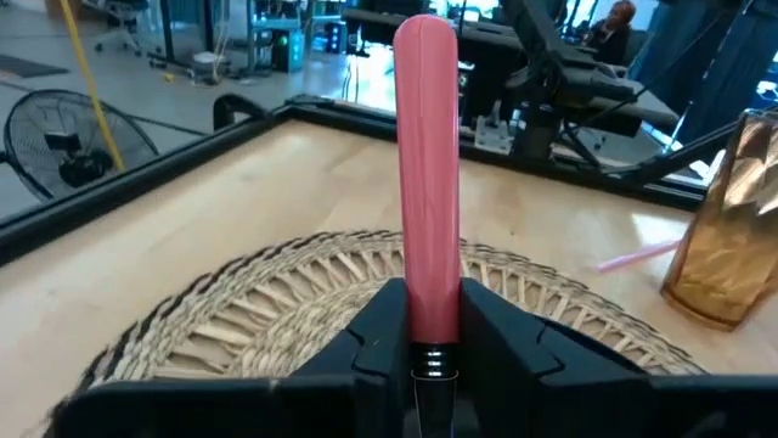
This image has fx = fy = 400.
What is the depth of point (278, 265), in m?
0.290
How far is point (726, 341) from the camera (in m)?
0.303
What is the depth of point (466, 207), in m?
0.434
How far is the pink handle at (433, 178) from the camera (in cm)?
9.8
